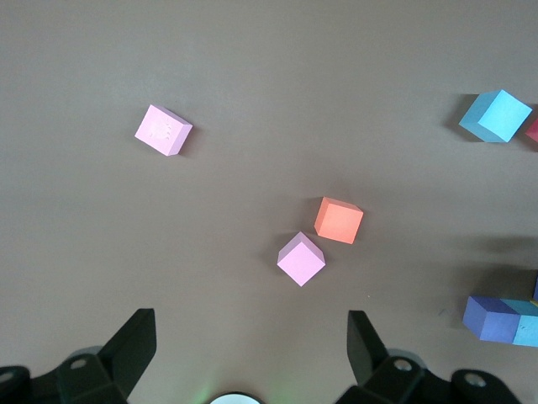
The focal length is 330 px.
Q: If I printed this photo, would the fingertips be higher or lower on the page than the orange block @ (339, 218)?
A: Lower.
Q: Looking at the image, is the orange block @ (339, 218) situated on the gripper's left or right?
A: Right.
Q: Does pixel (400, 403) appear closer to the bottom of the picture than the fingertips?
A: Yes.
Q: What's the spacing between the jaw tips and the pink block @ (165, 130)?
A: 44.3 cm.
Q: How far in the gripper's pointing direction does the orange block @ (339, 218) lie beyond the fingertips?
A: 39.1 cm.
